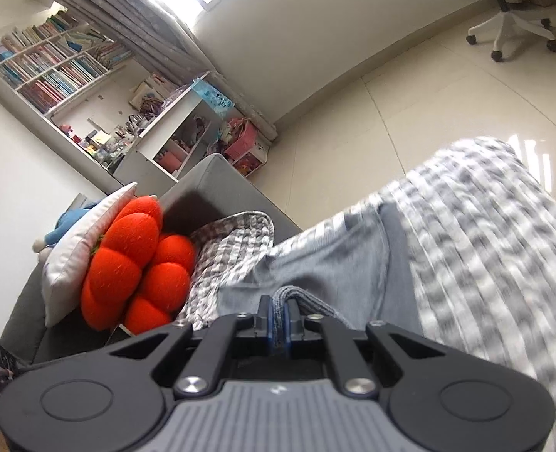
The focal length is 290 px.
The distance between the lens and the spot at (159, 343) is 3.0 inches.
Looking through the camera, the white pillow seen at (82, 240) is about 22.5 inches away.
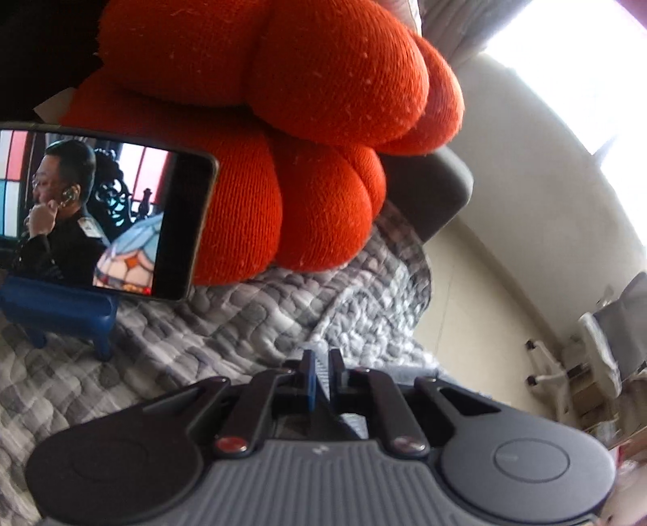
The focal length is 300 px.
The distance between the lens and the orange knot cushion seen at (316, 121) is 6.3 inches.
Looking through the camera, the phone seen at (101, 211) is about 4.3 inches away.
